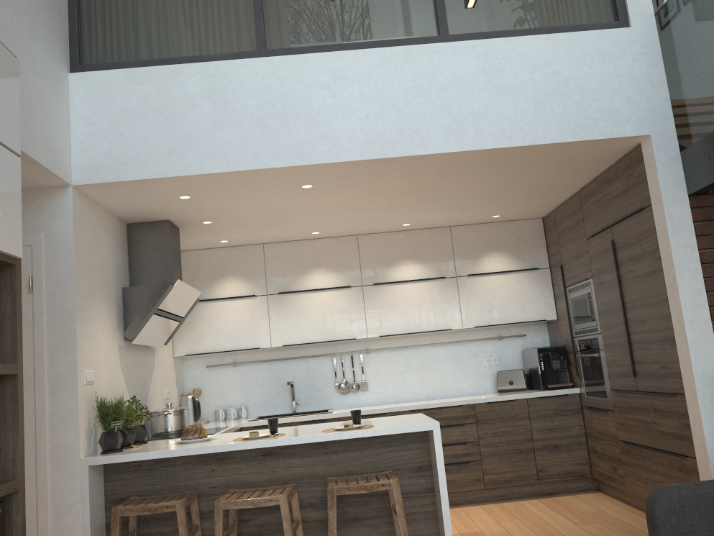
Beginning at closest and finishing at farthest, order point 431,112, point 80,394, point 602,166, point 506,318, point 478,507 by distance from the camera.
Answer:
point 80,394 < point 431,112 < point 602,166 < point 478,507 < point 506,318

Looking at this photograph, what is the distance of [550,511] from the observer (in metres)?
4.75

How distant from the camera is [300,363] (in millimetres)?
5950

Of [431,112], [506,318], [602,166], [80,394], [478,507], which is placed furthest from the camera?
[506,318]

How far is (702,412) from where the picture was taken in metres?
3.59

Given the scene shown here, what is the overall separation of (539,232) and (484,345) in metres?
1.17

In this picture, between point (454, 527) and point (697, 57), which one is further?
point (454, 527)

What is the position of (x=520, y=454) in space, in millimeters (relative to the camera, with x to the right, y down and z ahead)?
(1362, 1548, 5297)

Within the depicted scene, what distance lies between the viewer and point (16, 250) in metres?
2.28

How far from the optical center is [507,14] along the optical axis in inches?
158

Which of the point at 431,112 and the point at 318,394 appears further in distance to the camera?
the point at 318,394

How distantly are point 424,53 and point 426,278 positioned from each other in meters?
2.35

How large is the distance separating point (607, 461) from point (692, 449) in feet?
4.34

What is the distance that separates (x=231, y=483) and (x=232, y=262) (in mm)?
2489

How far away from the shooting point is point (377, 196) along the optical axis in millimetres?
4621

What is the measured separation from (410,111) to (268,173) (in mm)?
937

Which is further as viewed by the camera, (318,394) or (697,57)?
(318,394)

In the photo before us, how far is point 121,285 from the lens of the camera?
4425 millimetres

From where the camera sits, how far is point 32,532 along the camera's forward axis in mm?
3399

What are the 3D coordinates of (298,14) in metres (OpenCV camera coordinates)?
(-0.37, -1.58, 3.97)

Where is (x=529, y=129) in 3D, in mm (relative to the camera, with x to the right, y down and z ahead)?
(1037, -829, 3839)

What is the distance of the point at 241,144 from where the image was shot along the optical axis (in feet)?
12.4

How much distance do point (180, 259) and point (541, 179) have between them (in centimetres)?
276
